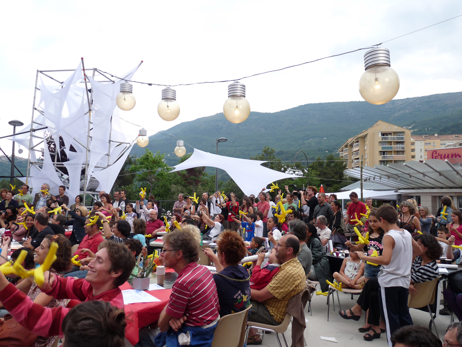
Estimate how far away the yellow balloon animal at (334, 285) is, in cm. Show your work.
Edge pixels: (325, 281), (342, 285)
True size ≈ 23.1 cm
Size in pixels = sqrt((342 - 325)^2 + (285 - 281)^2) = 17 px
Focal length ≈ 320 px
Distance from the camera = focal length * true size / size in pixels = 320 * 23.1 / 17 = 434.8 cm
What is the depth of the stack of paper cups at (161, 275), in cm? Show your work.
Edge pixels: (161, 265), (159, 285)
True size ≈ 20.1 cm
Size in pixels = sqrt((161 - 159)^2 + (285 - 265)^2) = 20 px
Distance from the camera = focal length * true size / size in pixels = 320 * 20.1 / 20 = 321.6 cm
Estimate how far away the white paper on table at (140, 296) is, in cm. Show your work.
Edge pixels: (123, 303), (160, 300)
True size ≈ 31.6 cm
Size in pixels = sqrt((160 - 123)^2 + (303 - 300)^2) = 37 px
Distance from the camera = focal length * true size / size in pixels = 320 * 31.6 / 37 = 273.3 cm
